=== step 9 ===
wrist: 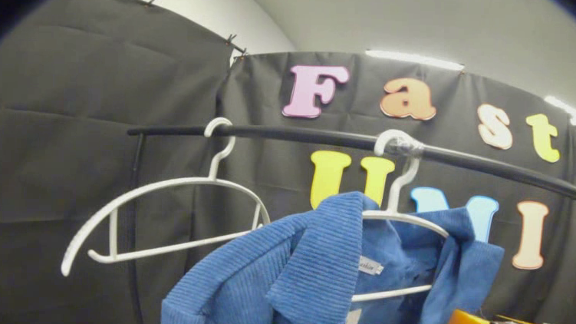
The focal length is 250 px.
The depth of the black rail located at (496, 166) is 18.2 centimeters.
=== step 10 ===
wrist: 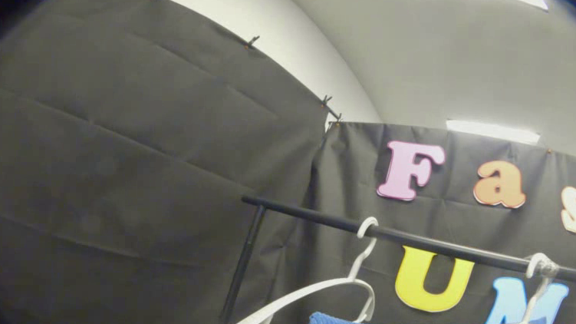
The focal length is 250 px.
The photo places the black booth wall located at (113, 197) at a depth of 61.4 centimeters.
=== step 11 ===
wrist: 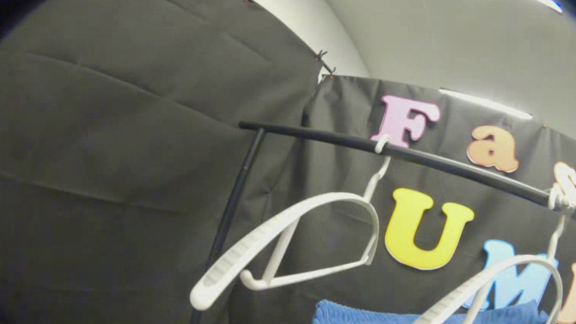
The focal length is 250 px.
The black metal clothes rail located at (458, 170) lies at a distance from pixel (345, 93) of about 111.1 centimeters.
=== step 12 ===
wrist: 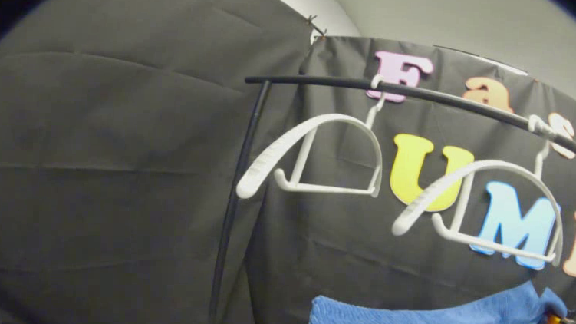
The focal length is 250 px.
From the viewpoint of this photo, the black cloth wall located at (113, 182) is 62.3 centimeters away.
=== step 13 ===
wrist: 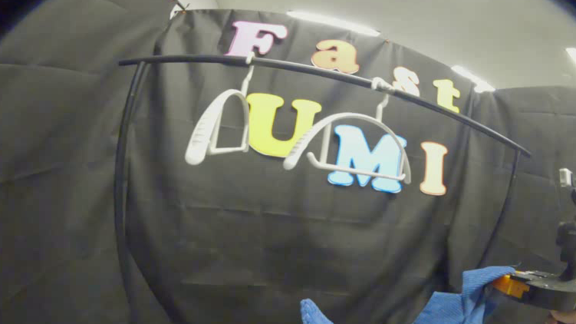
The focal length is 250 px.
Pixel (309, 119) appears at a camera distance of 111.9 centimeters.
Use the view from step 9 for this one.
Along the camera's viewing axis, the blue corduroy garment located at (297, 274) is 15.9 centimeters out.
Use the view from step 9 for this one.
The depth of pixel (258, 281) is 16.9 centimeters.
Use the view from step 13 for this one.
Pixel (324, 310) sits 93.3 centimeters from the camera.
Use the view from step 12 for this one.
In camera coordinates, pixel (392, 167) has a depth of 95.2 centimeters.
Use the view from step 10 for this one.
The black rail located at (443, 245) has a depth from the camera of 23.4 centimeters.
